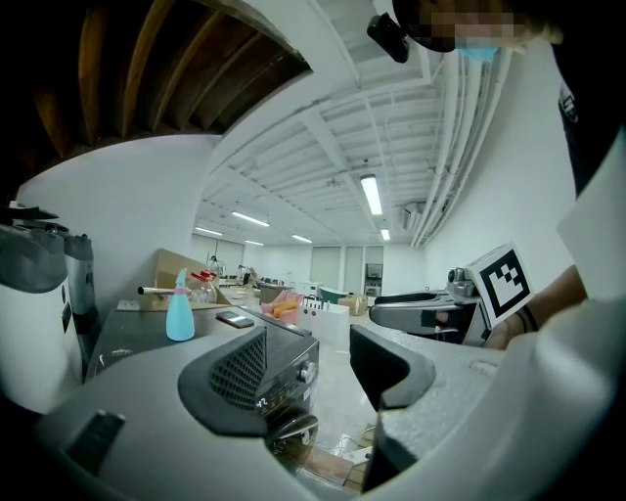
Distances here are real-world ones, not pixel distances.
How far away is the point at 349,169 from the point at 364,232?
3575 millimetres

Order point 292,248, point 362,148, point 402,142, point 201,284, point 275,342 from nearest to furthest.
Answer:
point 275,342 → point 201,284 → point 402,142 → point 362,148 → point 292,248

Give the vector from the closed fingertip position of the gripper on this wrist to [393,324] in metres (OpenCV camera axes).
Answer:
(0.088, 0.032, 0.032)

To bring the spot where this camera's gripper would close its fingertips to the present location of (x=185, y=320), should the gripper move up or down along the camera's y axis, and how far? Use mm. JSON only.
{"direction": "down", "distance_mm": 150}

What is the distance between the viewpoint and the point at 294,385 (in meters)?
0.307

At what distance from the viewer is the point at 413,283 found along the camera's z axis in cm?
428.5

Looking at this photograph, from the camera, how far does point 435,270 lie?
3094mm

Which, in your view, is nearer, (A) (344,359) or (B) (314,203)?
(A) (344,359)

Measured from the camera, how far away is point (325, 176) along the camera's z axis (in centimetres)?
236.2

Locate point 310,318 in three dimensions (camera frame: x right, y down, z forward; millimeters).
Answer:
(17, 1557, 3107)

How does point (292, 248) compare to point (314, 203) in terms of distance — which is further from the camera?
point (292, 248)

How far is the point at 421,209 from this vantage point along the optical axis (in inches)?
102.07

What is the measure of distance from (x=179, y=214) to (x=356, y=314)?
5.042 metres

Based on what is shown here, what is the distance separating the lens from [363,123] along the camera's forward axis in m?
1.266

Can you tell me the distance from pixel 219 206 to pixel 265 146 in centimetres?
305.1

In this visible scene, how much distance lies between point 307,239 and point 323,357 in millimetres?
3927

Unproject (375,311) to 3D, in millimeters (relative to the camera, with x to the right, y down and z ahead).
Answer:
(79, 75, 161)

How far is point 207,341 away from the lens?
0.238 ft

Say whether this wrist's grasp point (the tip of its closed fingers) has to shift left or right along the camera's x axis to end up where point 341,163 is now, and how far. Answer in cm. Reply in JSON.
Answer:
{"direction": "right", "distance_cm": 41.3}

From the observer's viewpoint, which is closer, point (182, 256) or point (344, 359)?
point (182, 256)

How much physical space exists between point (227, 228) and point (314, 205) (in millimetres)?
3546

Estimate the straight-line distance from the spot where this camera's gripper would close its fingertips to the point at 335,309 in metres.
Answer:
3.261

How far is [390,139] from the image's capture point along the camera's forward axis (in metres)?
1.378

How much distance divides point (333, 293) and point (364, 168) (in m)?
4.493

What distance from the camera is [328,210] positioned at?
375.5 cm

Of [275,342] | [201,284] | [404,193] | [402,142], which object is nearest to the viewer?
[275,342]

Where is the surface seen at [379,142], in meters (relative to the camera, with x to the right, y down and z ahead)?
(0.715, -1.112, 1.224)
